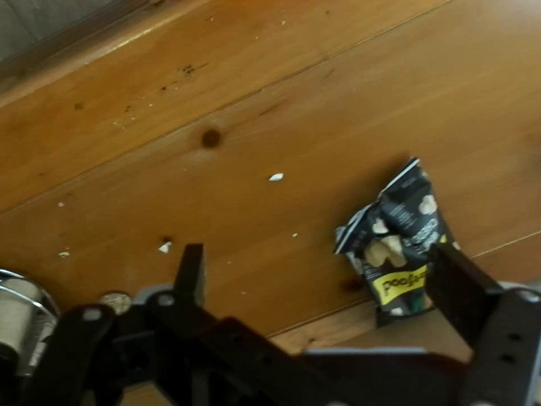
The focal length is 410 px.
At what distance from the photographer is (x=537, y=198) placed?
0.47 m

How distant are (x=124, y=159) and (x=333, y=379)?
1.053 feet

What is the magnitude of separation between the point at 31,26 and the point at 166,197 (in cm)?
93.0

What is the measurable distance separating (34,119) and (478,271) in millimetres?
335

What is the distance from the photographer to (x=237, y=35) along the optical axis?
32.1 centimetres

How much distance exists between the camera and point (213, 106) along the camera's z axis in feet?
1.15

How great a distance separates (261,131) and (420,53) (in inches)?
5.77

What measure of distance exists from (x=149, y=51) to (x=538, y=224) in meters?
0.46

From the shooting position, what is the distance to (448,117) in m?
0.40

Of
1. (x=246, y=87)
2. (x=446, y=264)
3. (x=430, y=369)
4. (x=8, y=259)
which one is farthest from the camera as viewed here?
(x=8, y=259)

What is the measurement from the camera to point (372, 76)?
0.36 m

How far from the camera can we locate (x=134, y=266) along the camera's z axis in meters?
0.43

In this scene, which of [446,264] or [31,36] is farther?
[31,36]

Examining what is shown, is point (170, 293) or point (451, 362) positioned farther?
point (170, 293)

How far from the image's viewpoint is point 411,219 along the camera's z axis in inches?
16.68

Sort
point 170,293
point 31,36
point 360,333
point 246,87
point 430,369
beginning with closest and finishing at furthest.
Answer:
1. point 430,369
2. point 170,293
3. point 246,87
4. point 360,333
5. point 31,36

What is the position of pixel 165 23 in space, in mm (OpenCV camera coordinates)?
(-79, -135, 306)

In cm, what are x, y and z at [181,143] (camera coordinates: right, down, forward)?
(-8.0, -5.3, 36.3)

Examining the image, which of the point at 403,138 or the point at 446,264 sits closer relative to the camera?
the point at 446,264

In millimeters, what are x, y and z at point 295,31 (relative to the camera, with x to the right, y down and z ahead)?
(19, -135, 327)

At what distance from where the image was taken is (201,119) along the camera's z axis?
35.4cm

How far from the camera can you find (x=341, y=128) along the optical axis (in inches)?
15.09

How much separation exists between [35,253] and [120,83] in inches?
7.93
